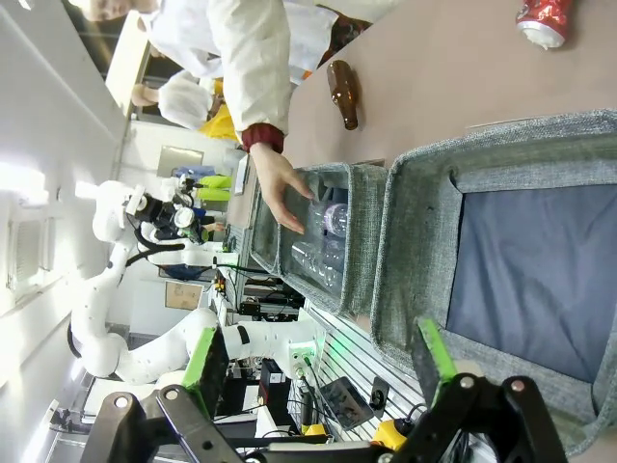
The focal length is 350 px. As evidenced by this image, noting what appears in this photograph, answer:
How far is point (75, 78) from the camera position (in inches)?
112.36

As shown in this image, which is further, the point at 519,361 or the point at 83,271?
the point at 83,271

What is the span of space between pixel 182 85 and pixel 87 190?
2.698 m

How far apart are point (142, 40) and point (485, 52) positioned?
4.957m

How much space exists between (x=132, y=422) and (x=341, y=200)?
61.8cm

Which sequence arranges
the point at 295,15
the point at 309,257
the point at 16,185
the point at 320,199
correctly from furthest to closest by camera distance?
the point at 16,185 → the point at 295,15 → the point at 320,199 → the point at 309,257

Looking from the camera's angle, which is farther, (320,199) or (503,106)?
(320,199)

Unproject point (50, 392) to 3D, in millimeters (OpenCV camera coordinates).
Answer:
(-2722, 1612, 2719)

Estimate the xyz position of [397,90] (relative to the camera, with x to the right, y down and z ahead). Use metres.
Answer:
(0.150, -0.251, 0.543)

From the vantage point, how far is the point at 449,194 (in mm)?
390

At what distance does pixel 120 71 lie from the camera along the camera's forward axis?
3.961 m

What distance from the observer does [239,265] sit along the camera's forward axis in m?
2.441

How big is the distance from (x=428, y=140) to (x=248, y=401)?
10.030ft

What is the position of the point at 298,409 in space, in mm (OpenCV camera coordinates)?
(-36, 582, 1102)

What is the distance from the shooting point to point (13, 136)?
1943 mm

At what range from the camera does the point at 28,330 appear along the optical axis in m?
2.366

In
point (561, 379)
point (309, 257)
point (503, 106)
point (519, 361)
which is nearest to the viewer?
point (561, 379)

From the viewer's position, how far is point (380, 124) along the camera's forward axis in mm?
586

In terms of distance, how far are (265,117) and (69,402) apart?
4340 millimetres

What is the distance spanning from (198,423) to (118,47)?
16.443 ft

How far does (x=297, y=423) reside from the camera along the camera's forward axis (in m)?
1.075

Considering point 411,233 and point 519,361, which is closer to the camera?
point 519,361

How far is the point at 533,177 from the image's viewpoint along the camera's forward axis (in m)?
0.283
